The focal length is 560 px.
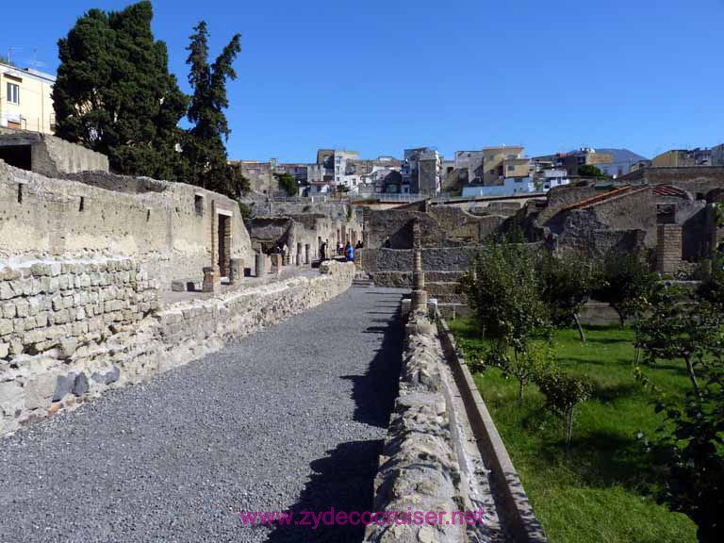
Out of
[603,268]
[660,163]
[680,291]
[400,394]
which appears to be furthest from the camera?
[660,163]

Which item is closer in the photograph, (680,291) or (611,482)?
(611,482)

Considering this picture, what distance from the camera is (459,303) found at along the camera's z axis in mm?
20781

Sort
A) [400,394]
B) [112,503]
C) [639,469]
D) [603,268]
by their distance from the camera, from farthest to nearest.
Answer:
[603,268] > [639,469] > [400,394] > [112,503]

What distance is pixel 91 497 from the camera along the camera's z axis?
3.54 m

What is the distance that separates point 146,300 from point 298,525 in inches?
171

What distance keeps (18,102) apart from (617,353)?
40.1 meters

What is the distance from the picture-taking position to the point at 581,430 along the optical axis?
23.6 feet

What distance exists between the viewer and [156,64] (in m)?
30.5

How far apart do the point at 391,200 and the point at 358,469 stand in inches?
2439

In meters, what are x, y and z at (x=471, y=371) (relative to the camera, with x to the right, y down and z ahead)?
(1.62, 1.48, 8.29)

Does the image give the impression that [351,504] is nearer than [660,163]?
Yes

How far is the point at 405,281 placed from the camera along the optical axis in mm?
27031

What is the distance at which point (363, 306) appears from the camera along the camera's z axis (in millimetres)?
16703

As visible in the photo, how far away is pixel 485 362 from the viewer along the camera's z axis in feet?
27.3

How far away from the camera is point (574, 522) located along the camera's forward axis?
4469 mm

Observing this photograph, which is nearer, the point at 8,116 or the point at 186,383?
the point at 186,383

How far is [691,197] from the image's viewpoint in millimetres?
32625

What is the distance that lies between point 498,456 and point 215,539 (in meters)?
2.62

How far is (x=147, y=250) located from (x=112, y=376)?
12.5 metres

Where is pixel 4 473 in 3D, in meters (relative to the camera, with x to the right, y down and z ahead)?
(-2.44, 1.38, 3.82)

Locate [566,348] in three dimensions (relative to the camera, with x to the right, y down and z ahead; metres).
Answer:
(5.02, 1.89, 13.80)

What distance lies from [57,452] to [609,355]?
38.6 ft
